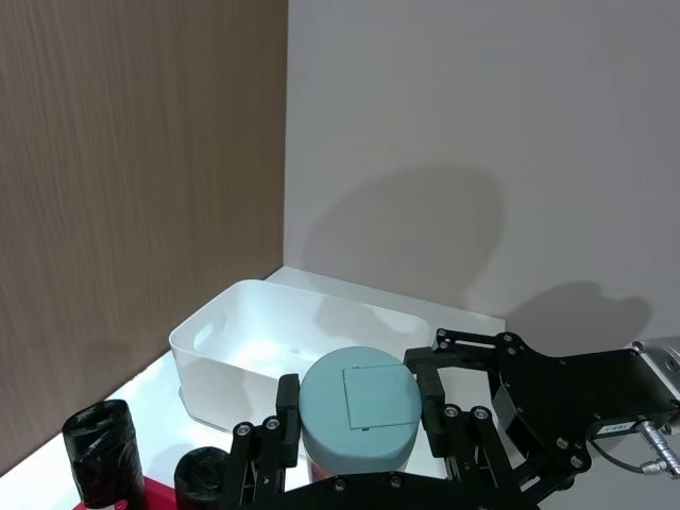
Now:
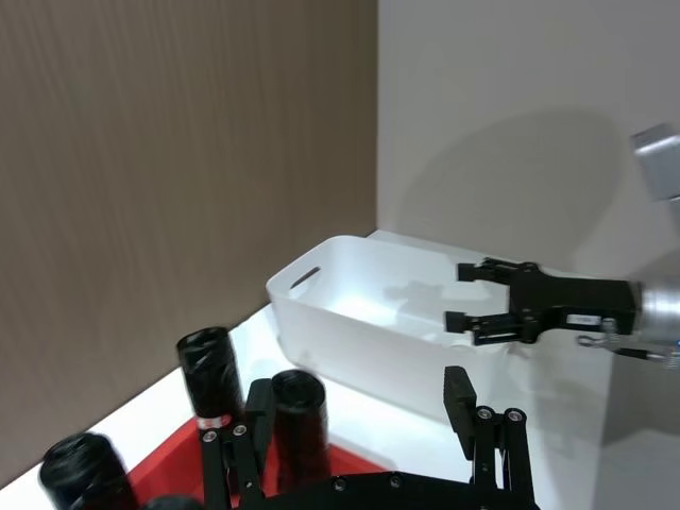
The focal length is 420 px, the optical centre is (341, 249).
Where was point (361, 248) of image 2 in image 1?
[268, 292]
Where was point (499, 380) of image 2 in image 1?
hidden
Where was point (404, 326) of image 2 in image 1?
hidden
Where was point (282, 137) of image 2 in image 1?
[186, 176]
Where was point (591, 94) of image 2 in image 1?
[478, 151]
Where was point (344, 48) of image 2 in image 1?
[253, 88]
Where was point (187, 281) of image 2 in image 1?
[73, 335]
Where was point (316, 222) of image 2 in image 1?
[221, 261]
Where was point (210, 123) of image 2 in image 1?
[107, 163]
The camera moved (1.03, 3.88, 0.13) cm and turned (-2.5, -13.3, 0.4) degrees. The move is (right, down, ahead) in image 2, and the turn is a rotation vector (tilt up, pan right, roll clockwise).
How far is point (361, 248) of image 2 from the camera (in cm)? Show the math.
Same point in image 1: (268, 292)
Lens distortion: small
Without the rotation = (268, 292) rotated by (2.5, 13.3, -0.4) degrees = (367, 273)
Shift in y = 273 - 248 = 25 px
Pixels from centre = 273 - 249 = 24 px
Depth = (focal length * move down - pixels from centre * move ahead) / shift = (420 * 3.88 - 24 * 0.13) / 25 = (1629.6 - 3.12) / 25 = 1626.48 / 25 = 65.1 cm
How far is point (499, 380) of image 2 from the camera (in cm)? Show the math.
Same point in image 1: hidden, so can't triangulate
Depth: about 53.5 cm
